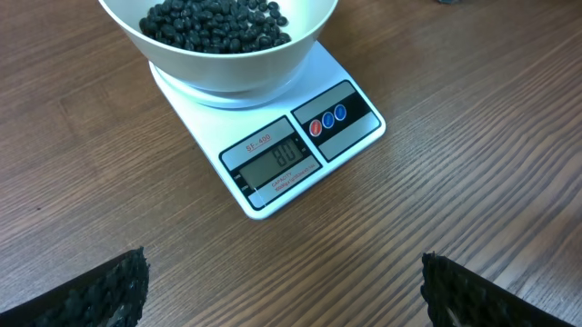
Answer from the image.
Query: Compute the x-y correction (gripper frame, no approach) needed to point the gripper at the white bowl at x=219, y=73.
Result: left: 4.5 centimeters and up: 4.2 centimeters
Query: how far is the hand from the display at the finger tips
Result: 15.1 centimeters
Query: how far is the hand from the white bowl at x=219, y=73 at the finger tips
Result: 13.7 centimeters
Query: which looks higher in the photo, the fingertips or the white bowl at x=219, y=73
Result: the white bowl at x=219, y=73
